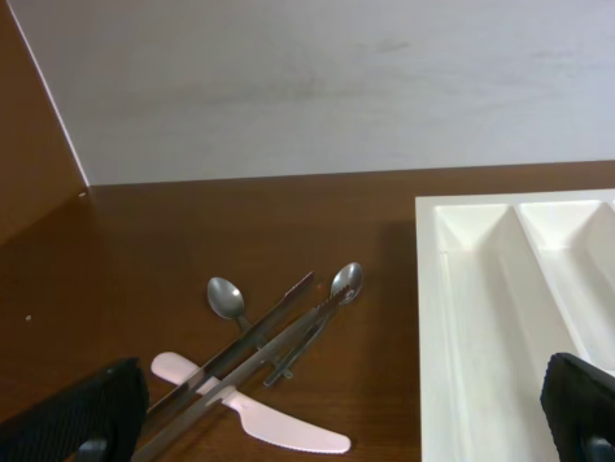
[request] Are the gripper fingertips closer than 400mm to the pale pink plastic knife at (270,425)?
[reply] yes
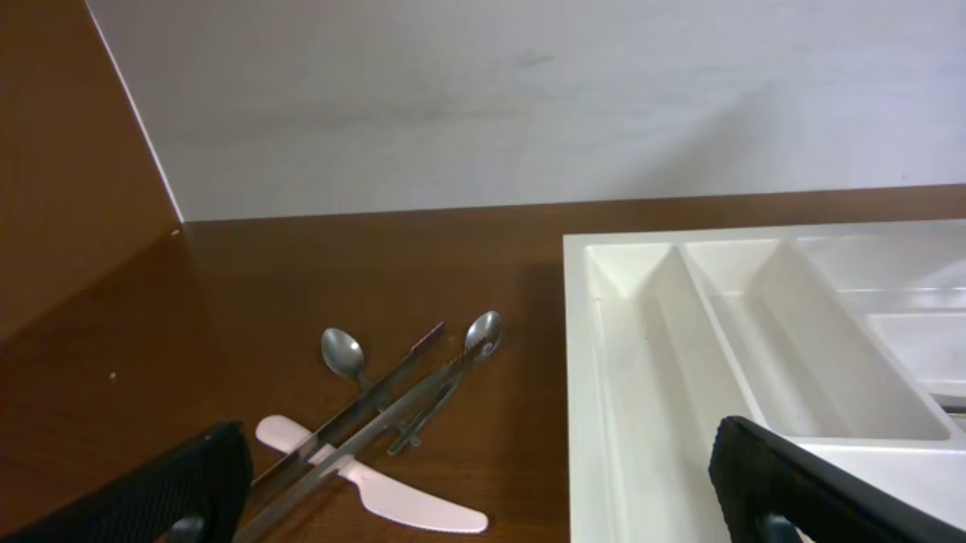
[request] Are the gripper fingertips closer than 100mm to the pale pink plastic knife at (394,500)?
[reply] no
